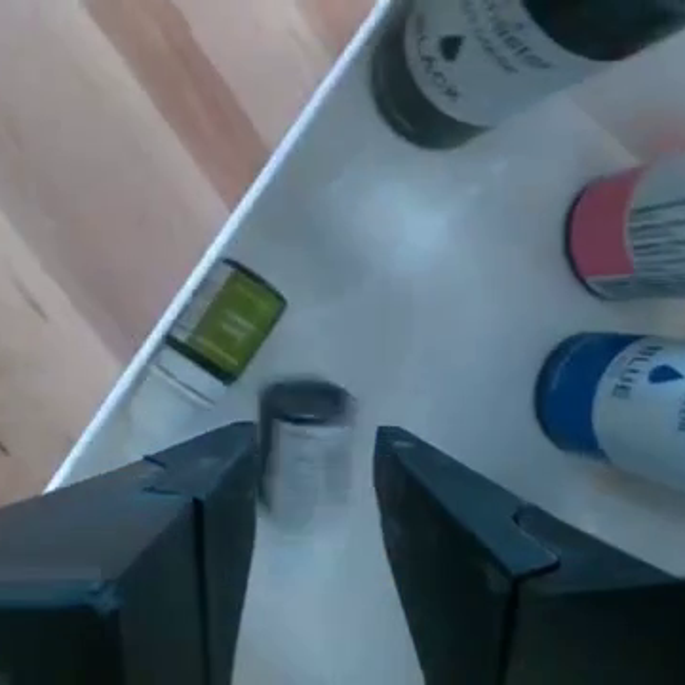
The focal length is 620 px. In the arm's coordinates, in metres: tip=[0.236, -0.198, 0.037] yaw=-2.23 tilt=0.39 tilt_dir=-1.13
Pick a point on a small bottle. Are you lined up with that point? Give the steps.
Small bottle: pixel (307, 442)
Where the gripper would land: (286, 424)
Offset right in the image ≈ 0.004 m
Offset up in the image ≈ -0.004 m
Image right, in the arm's axes = (cos(yaw), sin(yaw)) = (cos(-2.23), sin(-2.23)) = (-0.612, -0.790)
Image up, in the arm's axes = (-sin(yaw), cos(yaw)) = (0.790, -0.612)
Move = offset right × image right + offset up × image up = 0.004 × (-0.612, -0.790) + (-0.004) × (0.790, -0.612) = (-0.006, -0.001) m
Goal = tip + move = (0.236, -0.198) + (-0.006, -0.001) = (0.230, -0.199) m
Length of the move = √((-0.006)² + (-0.001)²) = 0.006 m
Lined up (within 0.02 m)? 0.006 < 0.02, so yes
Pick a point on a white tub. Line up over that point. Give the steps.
White tub: pixel (444, 227)
Where the gripper would land: (286, 424)
Offset right in the image ≈ 0.045 m
Offset up in the image ≈ 0.049 m
Image right, in the arm's axes = (cos(yaw), sin(yaw)) = (cos(-2.23), sin(-2.23)) = (-0.612, -0.790)
Image up, in the arm's axes = (-sin(yaw), cos(yaw)) = (0.790, -0.612)
Move = offset right × image right + offset up × image up = 0.045 × (-0.612, -0.790) + 0.049 × (0.790, -0.612) = (0.011, -0.066) m
Goal = tip + move = (0.236, -0.198) + (0.011, -0.066) = (0.247, -0.264) m
Length of the move = √(0.011² + (-0.066)²) = 0.067 m
Already lined up (within 0.02 m)? 0.067 ≥ 0.02, so no
